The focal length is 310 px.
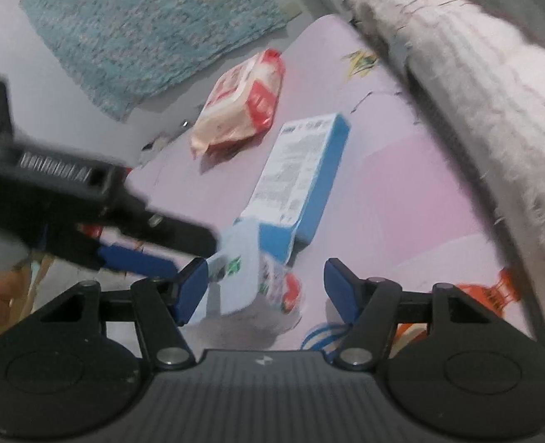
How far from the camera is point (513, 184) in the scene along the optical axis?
0.368 ft

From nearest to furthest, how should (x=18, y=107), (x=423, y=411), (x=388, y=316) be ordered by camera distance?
(x=423, y=411) → (x=388, y=316) → (x=18, y=107)

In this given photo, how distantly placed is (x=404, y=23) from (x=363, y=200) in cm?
14.8

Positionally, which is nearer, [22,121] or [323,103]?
[323,103]

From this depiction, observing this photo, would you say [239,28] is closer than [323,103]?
No

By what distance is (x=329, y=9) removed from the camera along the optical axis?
3.949 feet

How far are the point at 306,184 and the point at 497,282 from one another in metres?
0.144

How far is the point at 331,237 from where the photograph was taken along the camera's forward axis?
0.212 m

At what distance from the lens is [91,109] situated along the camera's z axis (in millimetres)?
1560

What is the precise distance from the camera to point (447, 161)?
18.0cm

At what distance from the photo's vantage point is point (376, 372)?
0.054m

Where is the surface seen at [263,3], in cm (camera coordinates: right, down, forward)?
(-3.6, -104.2, 124.3)

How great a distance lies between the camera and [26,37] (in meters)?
1.155

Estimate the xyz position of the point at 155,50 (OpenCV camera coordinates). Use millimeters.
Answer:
(-616, -891, 1387)

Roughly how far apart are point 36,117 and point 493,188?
5.769 feet

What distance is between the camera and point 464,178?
16.7 cm

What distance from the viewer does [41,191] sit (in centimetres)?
10.0

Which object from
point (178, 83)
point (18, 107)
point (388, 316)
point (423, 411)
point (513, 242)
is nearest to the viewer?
point (423, 411)

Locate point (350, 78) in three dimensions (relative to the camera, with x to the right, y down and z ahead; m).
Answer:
(0.083, -0.148, 0.298)

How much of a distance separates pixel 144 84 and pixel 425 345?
1.818 m

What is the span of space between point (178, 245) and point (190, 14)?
5.119 ft

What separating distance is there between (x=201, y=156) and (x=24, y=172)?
1.157ft

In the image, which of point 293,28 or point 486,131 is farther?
point 293,28
